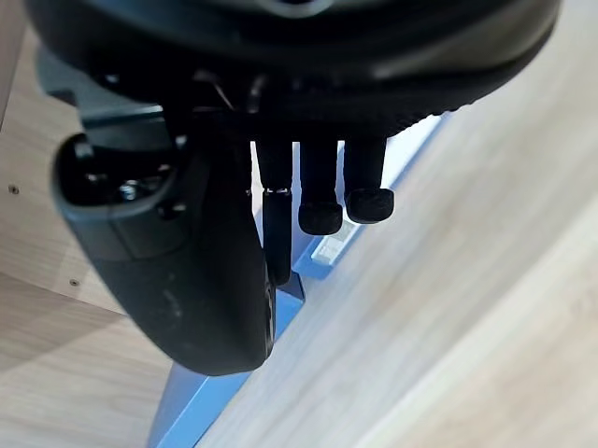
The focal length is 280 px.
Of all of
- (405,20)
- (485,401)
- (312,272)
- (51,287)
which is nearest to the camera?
(405,20)

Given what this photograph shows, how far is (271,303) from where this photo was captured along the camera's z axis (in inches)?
3.80

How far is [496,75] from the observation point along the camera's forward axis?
51mm

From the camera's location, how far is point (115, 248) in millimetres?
50

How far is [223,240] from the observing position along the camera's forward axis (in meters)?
0.061

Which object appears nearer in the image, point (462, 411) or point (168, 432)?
point (462, 411)

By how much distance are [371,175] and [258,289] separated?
0.077 m

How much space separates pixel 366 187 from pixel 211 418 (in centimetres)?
27.0

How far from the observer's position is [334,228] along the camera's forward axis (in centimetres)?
15.2

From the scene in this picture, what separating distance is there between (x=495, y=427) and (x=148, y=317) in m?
0.109

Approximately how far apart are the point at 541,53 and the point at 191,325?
6.60 inches

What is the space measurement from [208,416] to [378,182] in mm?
273

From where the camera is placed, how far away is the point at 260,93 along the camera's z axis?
5.0cm

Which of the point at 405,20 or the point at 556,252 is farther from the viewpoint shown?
the point at 556,252

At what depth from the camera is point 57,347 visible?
38.0 cm

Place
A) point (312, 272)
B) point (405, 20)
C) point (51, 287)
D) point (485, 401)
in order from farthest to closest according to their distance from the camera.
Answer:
point (51, 287), point (312, 272), point (485, 401), point (405, 20)

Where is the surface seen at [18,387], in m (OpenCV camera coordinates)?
(-0.337, 0.192, 0.322)

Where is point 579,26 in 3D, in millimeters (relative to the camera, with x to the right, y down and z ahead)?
(108, -78, 105)

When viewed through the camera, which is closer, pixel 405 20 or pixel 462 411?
pixel 405 20

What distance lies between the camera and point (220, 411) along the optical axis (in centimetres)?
26.7

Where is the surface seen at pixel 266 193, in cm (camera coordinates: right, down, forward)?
(-1.8, -1.6, 13.9)

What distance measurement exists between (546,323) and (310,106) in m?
0.096

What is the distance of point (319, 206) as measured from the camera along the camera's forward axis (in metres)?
0.148
